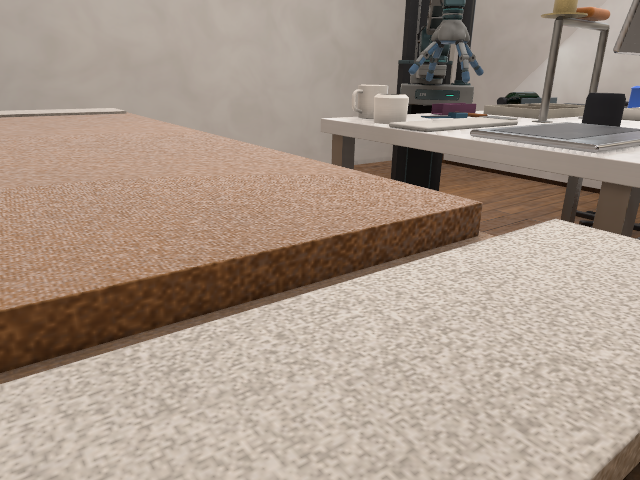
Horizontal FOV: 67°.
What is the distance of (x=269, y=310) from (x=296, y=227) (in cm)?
20.5

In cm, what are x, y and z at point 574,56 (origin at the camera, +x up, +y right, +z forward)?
(142.2, 197.3, 373.3)

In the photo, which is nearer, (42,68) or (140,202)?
(140,202)

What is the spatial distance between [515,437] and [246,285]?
0.975ft

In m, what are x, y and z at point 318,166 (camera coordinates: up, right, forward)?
(0.140, -0.003, 0.917)

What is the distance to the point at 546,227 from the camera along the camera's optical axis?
22.58 inches

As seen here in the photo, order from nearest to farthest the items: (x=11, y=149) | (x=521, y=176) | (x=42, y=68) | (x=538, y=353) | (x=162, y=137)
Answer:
1. (x=538, y=353)
2. (x=11, y=149)
3. (x=162, y=137)
4. (x=42, y=68)
5. (x=521, y=176)

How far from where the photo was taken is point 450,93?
1.994 m

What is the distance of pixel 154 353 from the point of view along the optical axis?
0.996 feet

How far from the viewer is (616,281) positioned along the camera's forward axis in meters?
0.425

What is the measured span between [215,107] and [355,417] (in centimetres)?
381.7

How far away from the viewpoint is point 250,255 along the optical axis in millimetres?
471

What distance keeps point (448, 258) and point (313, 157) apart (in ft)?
13.479

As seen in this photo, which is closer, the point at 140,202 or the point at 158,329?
the point at 158,329

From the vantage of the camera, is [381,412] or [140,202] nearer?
[381,412]

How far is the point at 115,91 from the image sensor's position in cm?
333.4

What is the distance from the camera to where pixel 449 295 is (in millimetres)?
391

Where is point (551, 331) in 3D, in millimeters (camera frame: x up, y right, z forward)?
(-64, 163, 339)

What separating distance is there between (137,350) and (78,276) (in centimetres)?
14.6

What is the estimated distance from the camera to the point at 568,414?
0.256 m

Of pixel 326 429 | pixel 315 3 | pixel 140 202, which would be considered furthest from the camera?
pixel 315 3

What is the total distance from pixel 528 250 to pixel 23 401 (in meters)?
0.450

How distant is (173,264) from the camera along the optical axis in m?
0.443
